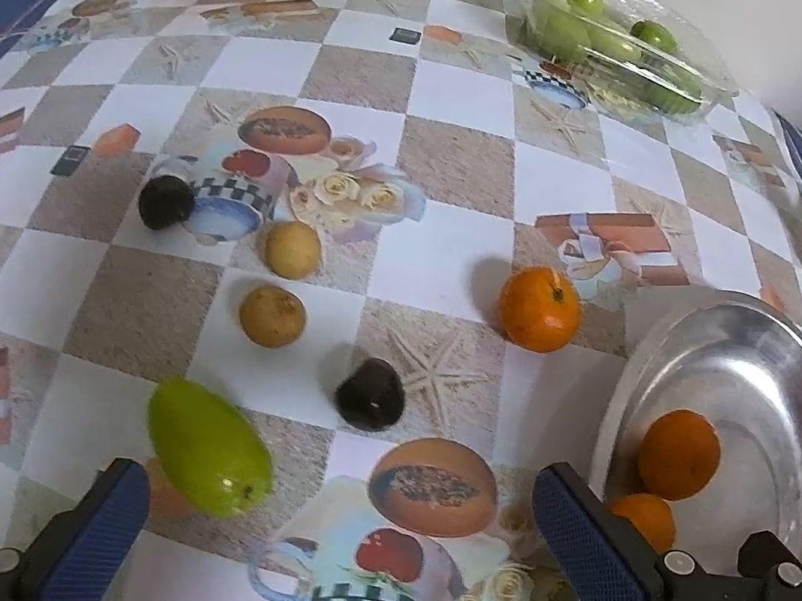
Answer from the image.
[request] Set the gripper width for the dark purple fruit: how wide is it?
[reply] 1.1 inches
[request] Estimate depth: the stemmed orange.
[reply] 6.9 inches
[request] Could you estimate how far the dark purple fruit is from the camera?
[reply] 6.6 inches
